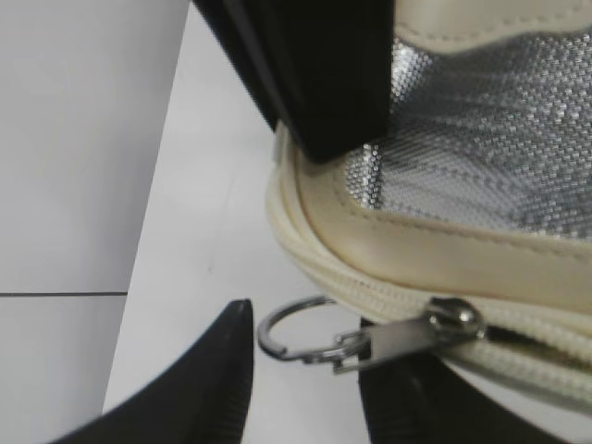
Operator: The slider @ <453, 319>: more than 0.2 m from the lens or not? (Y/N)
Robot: N
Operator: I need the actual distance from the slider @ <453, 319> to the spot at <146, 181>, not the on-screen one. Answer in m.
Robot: roughly 0.381 m
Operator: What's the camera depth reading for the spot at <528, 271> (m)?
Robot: It's 0.084 m away.
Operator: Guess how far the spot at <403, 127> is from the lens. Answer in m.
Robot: Somewhere near 0.102 m.
